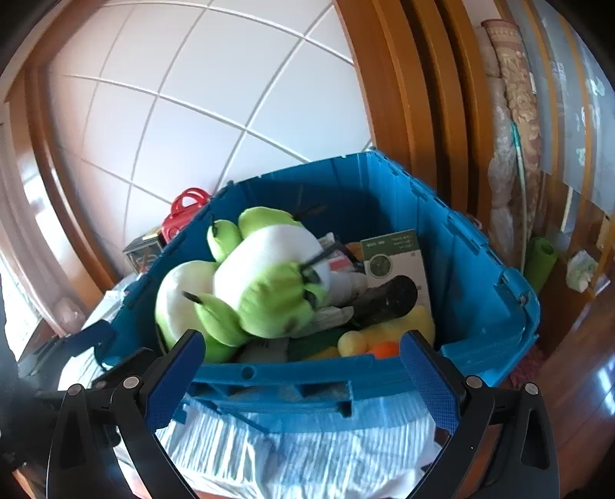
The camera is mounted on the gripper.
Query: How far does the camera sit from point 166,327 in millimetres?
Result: Approximately 196 mm
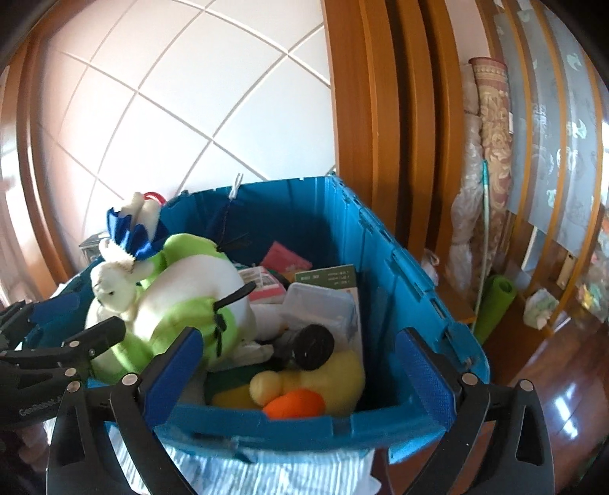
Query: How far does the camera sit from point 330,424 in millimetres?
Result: Approximately 94 mm
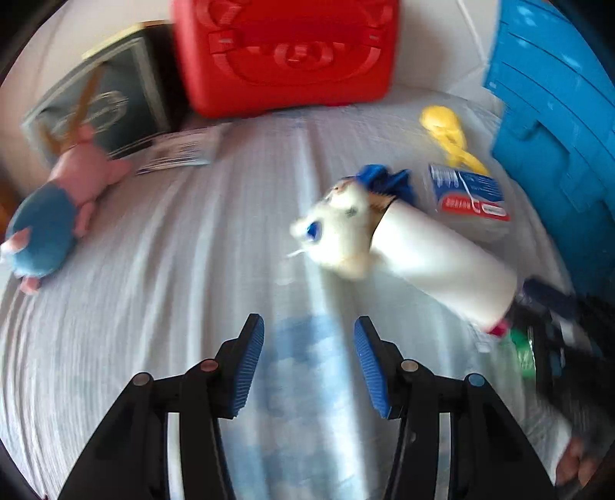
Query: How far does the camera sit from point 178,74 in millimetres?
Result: Approximately 222 mm
